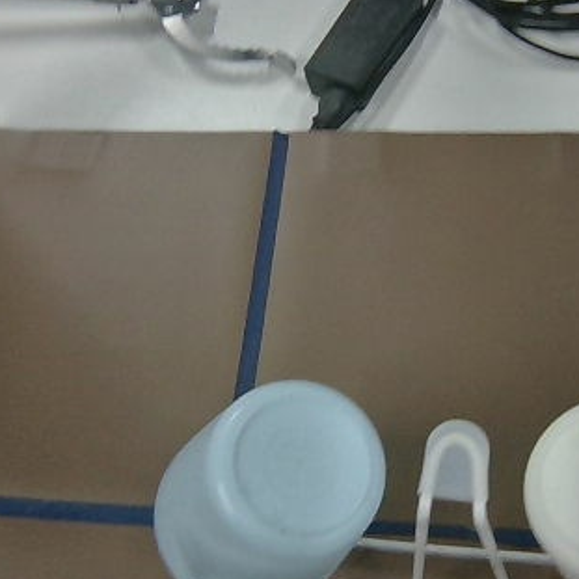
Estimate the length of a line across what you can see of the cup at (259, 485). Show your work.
Physical size: about 6.3 cm
Endpoints: (203, 429), (338, 564)
Apparent size = sqrt((338 - 203)^2 + (564 - 429)^2) = 191 px
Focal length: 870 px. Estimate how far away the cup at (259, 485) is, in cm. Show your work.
Distance = focal length * physical size / apparent size = 870 * 6.3 / 191 = 28.7 cm
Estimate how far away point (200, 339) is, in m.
0.468
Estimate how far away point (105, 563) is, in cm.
41.7
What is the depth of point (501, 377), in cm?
43.9
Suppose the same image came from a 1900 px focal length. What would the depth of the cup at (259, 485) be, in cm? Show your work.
Distance = focal length * physical size / apparent size = 1900 * 6.3 / 191 = 62.7 cm
